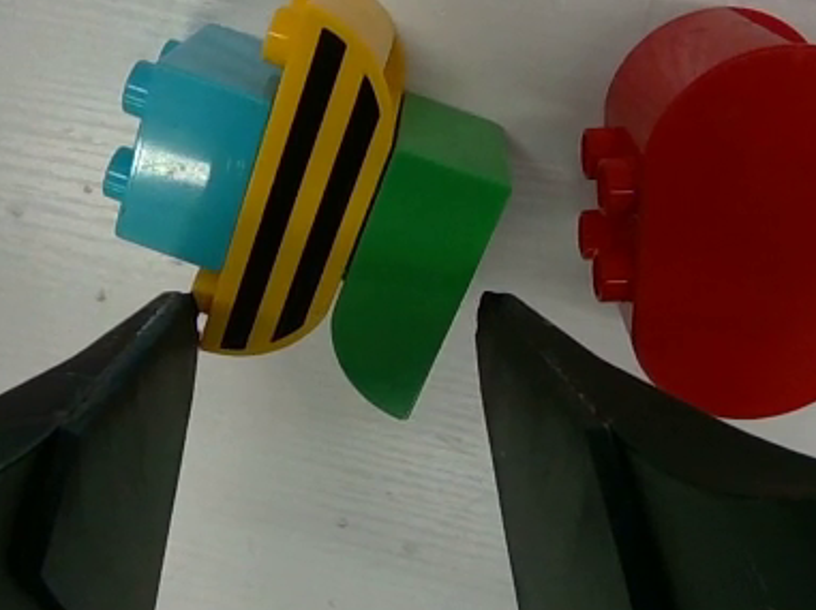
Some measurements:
Q1. Suppose a hand passes sideways just in front of the lens, blocking the cyan brick located at (178,168) earlier than the rounded green brick located at (425,238). From which side, left or right, did it enter?
A1. left

Q2. Shove the glossy rounded red brick located at (759,230) away from the rounded yellow brick located at (309,176): does it go right or left in this picture?
A2. right

Q3. Between the cyan brick located at (178,168) and the glossy rounded red brick located at (759,230), which would min() with key set to pixel x return, the cyan brick located at (178,168) or the glossy rounded red brick located at (759,230)?
A3. the cyan brick

